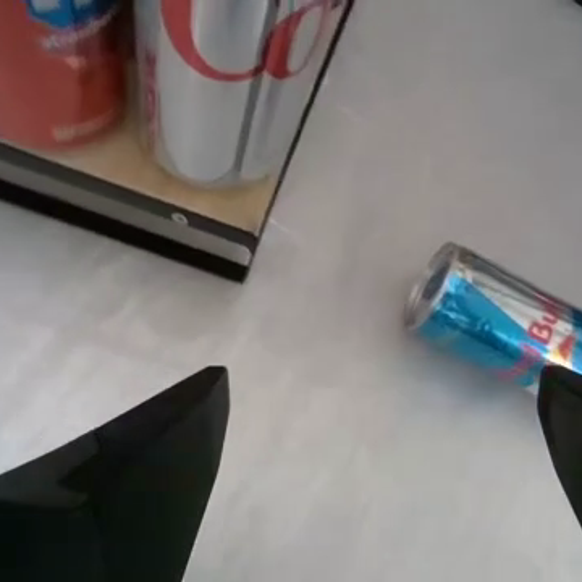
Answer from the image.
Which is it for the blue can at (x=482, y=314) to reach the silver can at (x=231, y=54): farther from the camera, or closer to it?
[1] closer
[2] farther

1

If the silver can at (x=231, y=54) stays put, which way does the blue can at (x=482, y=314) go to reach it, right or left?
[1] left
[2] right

1

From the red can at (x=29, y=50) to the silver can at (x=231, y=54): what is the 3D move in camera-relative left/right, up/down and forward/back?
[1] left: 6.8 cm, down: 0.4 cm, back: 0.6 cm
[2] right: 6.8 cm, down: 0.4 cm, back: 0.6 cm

2

